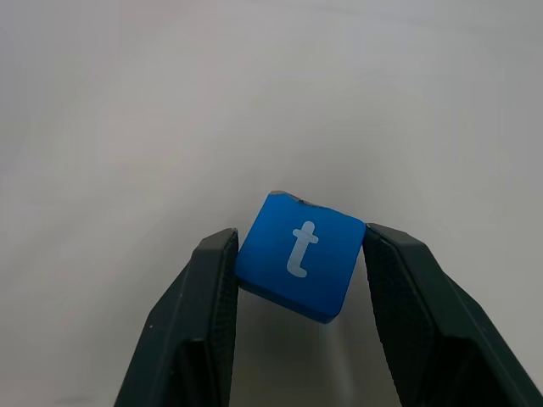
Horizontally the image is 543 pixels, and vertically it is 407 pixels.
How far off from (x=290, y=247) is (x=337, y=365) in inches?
1.33

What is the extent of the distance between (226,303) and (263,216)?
0.031 m

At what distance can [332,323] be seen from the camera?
0.316 ft

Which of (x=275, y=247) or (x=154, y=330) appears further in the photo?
(x=275, y=247)

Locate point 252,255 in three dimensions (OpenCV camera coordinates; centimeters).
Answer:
(-0.4, 1.4, 9.0)

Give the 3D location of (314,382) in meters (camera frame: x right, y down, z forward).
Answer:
(0.012, 0.047, 0.086)

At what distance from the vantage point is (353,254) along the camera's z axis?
0.091 meters

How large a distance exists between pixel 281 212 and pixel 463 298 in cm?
5.0

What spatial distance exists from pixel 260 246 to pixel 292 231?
10 millimetres

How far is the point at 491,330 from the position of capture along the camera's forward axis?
0.061m

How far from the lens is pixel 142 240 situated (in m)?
0.112

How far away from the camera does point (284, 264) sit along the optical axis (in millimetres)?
89

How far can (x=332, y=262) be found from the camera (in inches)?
3.52

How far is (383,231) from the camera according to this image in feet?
0.303

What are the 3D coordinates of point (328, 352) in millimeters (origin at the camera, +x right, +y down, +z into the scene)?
(17, 41, 91)

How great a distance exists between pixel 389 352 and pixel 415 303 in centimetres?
2.0

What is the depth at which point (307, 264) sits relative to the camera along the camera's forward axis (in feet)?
0.292

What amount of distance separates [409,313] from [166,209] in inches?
3.43

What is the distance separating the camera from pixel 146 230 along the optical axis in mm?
115
